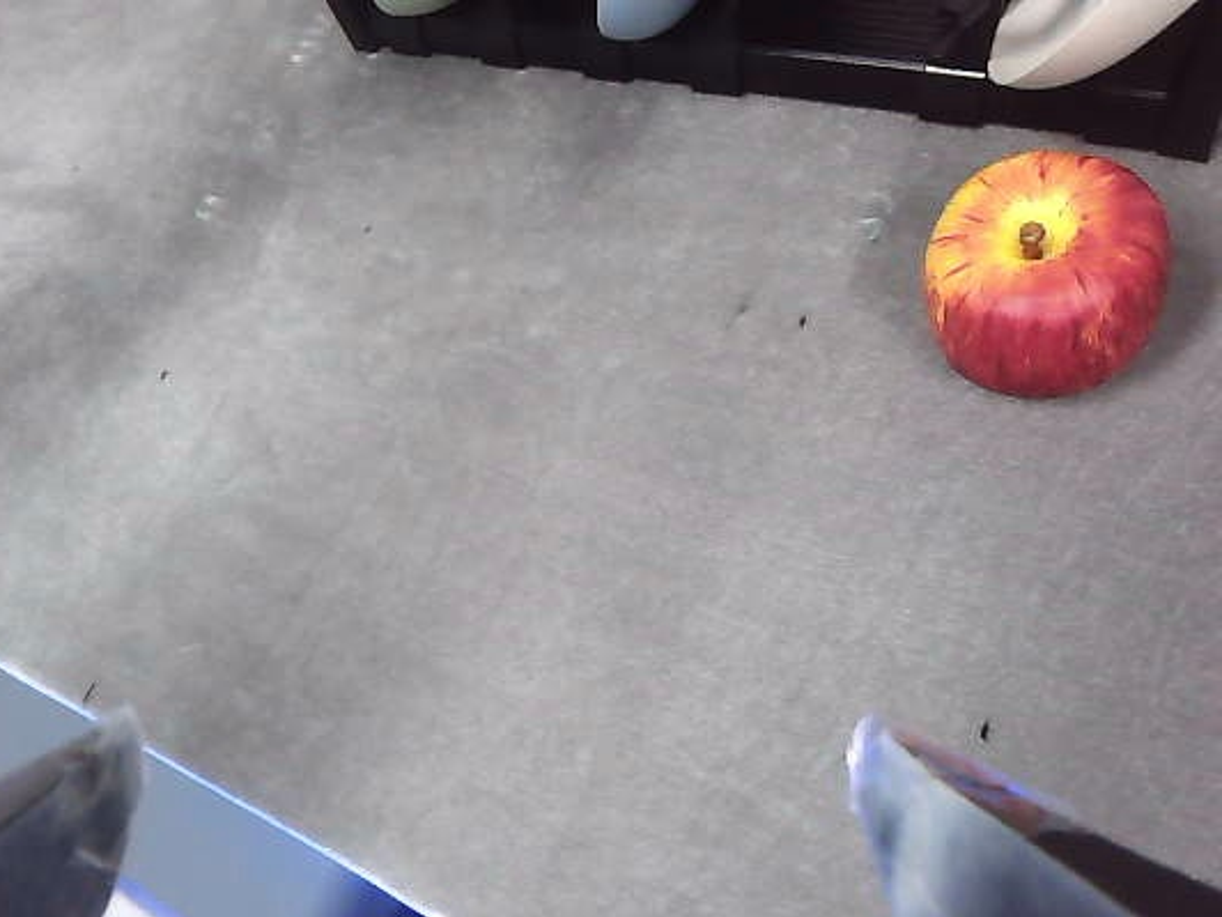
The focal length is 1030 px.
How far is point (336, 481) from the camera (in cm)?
44.7
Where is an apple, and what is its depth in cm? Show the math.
Pixel: (1043, 270)
Edge pixels: (1027, 396), (1062, 152)
Apparent size = √((1062 − 1027)² + (396 − 152)²) = 246 px
Real size ≈ 7.3 cm
Distance from the camera = focal length × real size / apparent size = 1030 × 7.3 / 246 = 30.6 cm
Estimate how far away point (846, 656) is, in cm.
34.4
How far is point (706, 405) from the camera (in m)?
0.398
